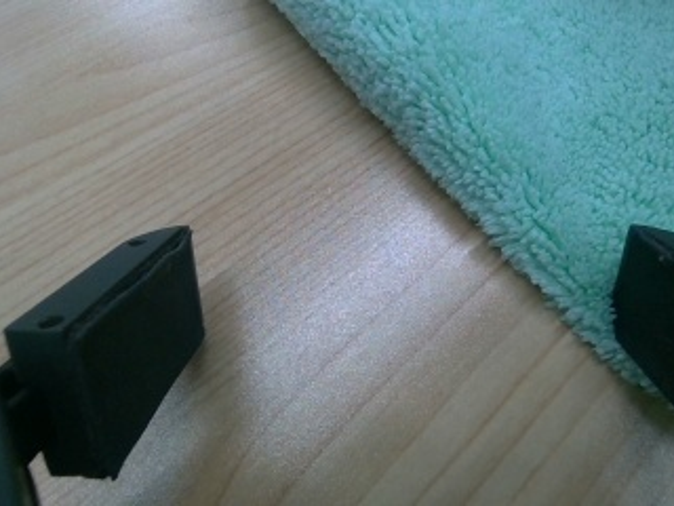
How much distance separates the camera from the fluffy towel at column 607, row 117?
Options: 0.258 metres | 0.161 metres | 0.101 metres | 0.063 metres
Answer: 0.101 metres
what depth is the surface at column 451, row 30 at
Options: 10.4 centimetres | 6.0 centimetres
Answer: 10.4 centimetres
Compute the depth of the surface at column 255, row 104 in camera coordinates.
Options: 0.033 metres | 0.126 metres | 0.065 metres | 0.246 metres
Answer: 0.126 metres
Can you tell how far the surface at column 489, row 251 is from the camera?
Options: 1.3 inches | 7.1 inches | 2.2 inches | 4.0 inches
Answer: 4.0 inches
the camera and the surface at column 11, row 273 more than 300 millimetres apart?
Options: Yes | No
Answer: No
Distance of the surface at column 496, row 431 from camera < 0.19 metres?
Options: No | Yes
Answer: Yes
